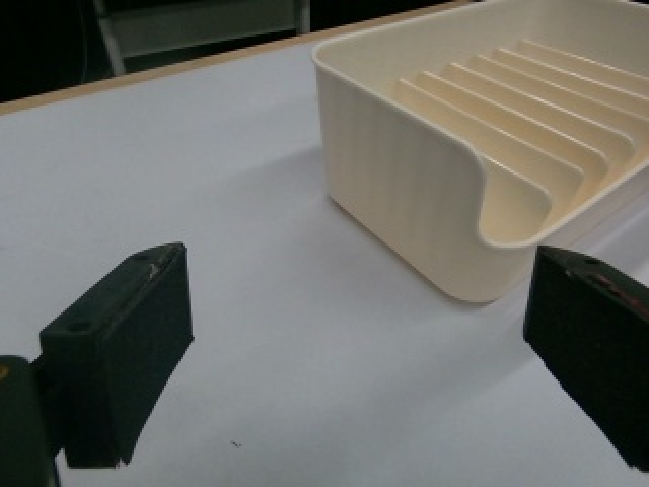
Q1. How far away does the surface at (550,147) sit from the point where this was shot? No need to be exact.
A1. It's 229 mm away.

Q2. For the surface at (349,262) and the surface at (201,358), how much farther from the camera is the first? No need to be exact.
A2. 45 mm farther.

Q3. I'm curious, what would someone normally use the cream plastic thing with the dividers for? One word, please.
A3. Organizing

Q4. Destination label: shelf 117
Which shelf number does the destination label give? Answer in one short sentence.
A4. The label says shelf 117.

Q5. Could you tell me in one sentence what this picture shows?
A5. A cream plastic rack with a row of slanted dividers sits on a white tabletop, with two dark gripper fingers in the foreground.

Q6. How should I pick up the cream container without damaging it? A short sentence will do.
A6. Hold it by its sturdy outer walls rather than by the thin dividers.

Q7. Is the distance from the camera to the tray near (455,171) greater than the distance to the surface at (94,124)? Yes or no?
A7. No.

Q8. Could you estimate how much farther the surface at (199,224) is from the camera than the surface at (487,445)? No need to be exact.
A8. Around 91 mm, I think.

